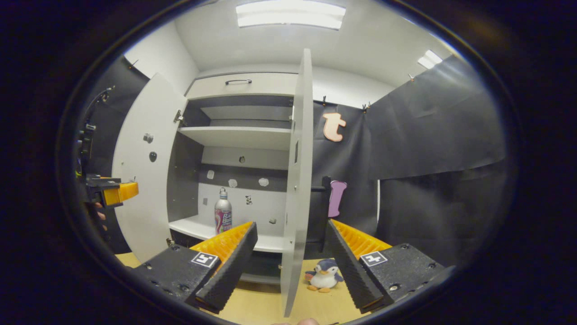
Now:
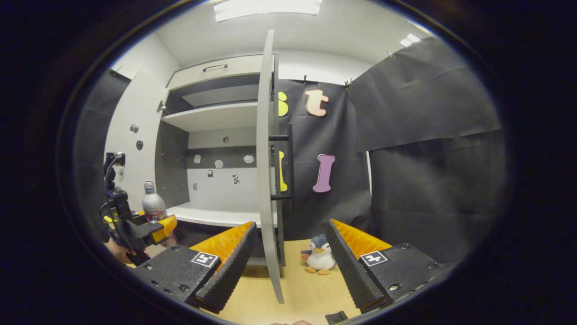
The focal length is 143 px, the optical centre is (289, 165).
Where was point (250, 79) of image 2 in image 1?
[273, 100]
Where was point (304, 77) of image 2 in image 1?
[324, 98]
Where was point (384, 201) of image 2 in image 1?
[389, 229]
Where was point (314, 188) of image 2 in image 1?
[325, 212]
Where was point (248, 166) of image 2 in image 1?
[262, 189]
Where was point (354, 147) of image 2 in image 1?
[366, 175]
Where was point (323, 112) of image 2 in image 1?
[340, 137]
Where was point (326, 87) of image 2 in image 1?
[344, 110]
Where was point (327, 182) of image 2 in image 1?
[337, 207]
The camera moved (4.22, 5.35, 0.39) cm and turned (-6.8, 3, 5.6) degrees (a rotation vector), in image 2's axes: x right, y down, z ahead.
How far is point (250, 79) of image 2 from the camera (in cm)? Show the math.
Same point in image 1: (273, 100)
Lens distortion: too large to triangulate
Depth by eye ≈ 46.8 cm
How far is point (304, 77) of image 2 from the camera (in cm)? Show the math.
Same point in image 1: (324, 98)
Lens distortion: too large to triangulate
Depth by eye ≈ 96.7 cm
